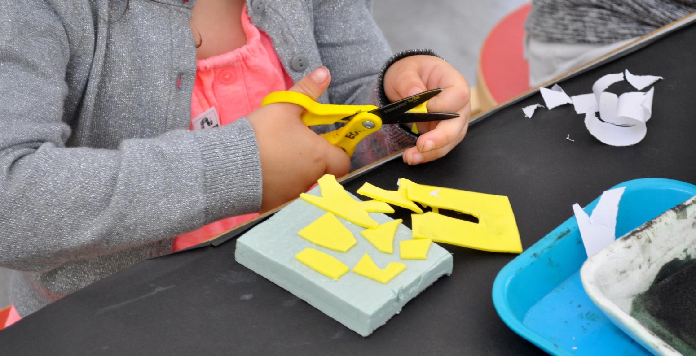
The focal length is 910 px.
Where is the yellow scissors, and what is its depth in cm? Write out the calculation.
Pixel: (360, 115)
Edge pixels: (261, 105), (459, 116)
Size in pixels = √((459 - 261)² + (116 - 105)²) = 198 px
True size ≈ 14.3 cm
Depth = focal length × true size / size in pixels = 910 × 14.3 / 198 = 65.7 cm
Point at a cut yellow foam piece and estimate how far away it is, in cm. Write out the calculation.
Pixel: (464, 231)
Edge pixels: (408, 196), (519, 235)
Size in pixels = √((519 - 408)² + (235 - 196)²) = 118 px
True size ≈ 7.5 cm
Depth = focal length × true size / size in pixels = 910 × 7.5 / 118 = 57.8 cm
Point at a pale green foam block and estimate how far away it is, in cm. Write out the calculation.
Pixel: (351, 287)
Edge pixels: (236, 241), (426, 287)
Size in pixels = √((426 - 236)² + (287 - 241)²) = 195 px
True size ≈ 11.4 cm
Depth = focal length × true size / size in pixels = 910 × 11.4 / 195 = 53.2 cm
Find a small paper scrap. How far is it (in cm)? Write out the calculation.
Pixel: (599, 222)
Edge pixels: (587, 257), (617, 188)
Size in pixels = √((617 - 587)² + (257 - 188)²) = 75 px
True size ≈ 4.8 cm
Depth = focal length × true size / size in pixels = 910 × 4.8 / 75 = 58.2 cm
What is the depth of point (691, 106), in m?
0.694
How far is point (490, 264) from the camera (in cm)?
55.4
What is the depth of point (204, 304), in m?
0.528
